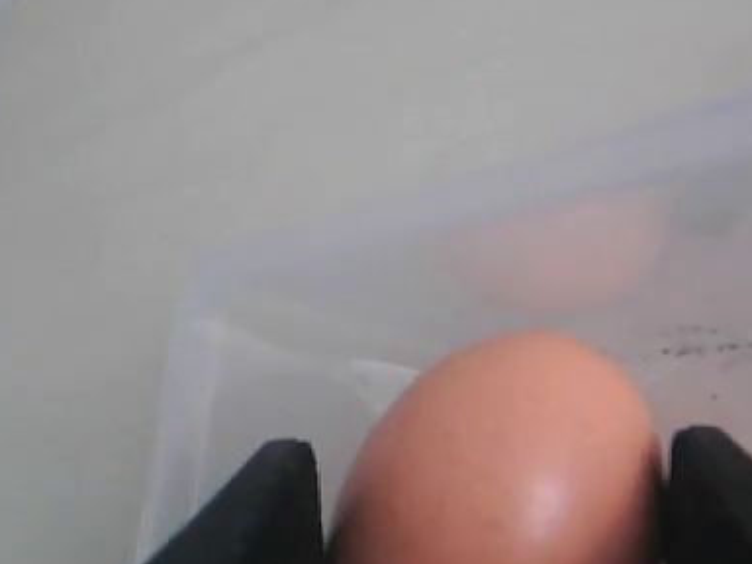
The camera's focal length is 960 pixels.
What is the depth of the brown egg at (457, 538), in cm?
11.3
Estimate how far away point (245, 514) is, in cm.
9.6
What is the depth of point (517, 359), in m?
0.124
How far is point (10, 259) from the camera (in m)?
0.371
